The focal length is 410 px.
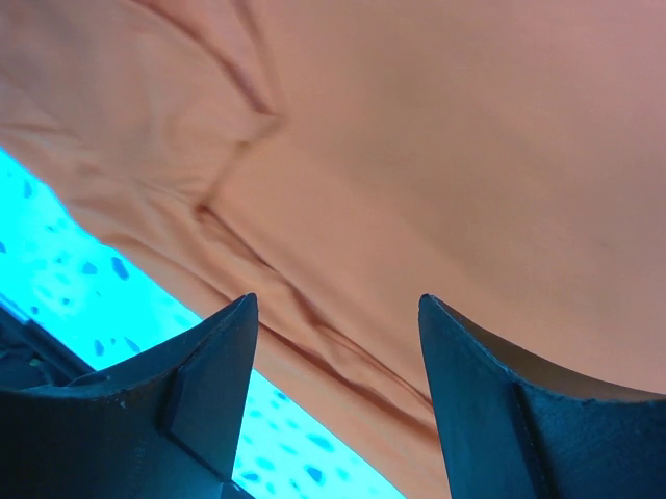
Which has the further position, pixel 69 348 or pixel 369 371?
pixel 69 348

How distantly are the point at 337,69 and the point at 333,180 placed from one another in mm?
56

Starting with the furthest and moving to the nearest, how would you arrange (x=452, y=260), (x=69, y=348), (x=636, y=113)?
1. (x=69, y=348)
2. (x=452, y=260)
3. (x=636, y=113)

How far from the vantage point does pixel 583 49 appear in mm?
164

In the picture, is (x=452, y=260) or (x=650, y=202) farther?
(x=452, y=260)

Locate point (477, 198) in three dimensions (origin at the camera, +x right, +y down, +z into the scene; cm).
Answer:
(6.7, -2.8, 20.1)

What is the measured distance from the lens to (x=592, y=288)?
19.9cm

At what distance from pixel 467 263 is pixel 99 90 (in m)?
0.24

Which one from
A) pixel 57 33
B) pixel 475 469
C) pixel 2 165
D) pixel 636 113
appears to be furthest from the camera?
pixel 2 165

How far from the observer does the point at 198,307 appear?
29.7 centimetres

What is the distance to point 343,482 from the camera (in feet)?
1.05

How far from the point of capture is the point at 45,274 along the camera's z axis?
0.34 meters

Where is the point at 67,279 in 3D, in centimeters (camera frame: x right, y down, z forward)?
(-22.8, 1.9, 33.7)

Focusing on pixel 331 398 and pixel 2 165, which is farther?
pixel 2 165

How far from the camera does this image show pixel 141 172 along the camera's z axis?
0.27 metres

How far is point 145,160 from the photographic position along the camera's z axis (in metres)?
0.26

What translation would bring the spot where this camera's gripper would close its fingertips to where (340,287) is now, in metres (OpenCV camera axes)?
(0.001, 0.001, 0.099)

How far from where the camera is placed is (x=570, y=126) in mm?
176

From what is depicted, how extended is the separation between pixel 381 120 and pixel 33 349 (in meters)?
0.38

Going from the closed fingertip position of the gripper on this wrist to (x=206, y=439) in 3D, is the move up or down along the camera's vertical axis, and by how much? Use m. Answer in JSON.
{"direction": "down", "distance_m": 0.024}

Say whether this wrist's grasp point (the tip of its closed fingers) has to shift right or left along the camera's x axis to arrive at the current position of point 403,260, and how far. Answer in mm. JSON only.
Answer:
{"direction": "right", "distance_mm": 36}

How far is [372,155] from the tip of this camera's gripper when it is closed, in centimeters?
9.4

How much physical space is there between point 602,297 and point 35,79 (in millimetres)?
361

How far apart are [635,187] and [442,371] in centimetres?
13.3

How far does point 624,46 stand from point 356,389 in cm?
23.2

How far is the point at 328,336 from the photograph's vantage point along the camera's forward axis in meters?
0.27

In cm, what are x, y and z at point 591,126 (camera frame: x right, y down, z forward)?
(10.7, -5.5, 17.3)
